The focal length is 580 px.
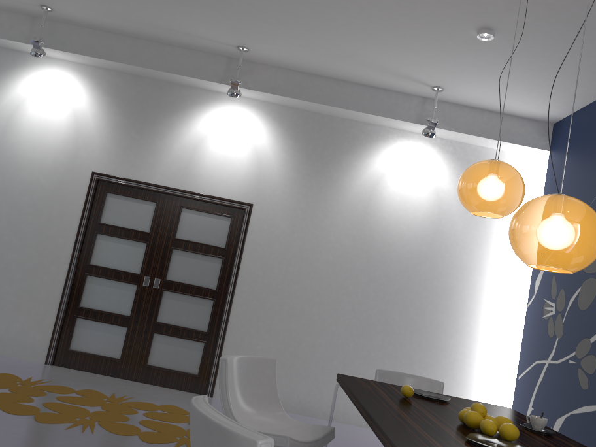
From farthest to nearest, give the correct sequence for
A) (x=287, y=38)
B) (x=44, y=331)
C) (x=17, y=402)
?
(x=44, y=331) > (x=287, y=38) > (x=17, y=402)

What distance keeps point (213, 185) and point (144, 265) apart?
3.69ft

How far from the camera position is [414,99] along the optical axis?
614 cm

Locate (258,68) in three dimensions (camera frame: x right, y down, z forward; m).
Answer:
(-0.42, -1.64, 6.09)

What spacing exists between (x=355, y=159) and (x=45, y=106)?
3419mm

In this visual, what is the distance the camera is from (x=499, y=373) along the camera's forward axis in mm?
6177

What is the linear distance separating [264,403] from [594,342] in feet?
9.22

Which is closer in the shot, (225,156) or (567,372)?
(567,372)

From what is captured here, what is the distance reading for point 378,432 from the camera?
230 cm

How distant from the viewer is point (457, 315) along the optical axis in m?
6.22

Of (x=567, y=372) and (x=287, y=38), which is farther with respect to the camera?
(x=287, y=38)

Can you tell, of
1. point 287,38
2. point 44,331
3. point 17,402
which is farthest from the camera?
point 44,331

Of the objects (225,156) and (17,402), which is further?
(225,156)

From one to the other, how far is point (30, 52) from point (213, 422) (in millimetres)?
5144

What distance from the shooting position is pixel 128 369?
19.7 feet

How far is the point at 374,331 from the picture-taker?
6155 mm

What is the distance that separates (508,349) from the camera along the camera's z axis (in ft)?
20.4

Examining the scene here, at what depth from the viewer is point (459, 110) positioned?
242 inches

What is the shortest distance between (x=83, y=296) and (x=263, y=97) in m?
2.85

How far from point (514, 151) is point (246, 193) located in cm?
298

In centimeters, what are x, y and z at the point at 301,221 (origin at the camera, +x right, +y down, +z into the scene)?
(4, -3, 624)

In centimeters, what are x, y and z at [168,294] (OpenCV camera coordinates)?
(-137, 75, 612)

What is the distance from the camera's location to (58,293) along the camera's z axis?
6.03 meters
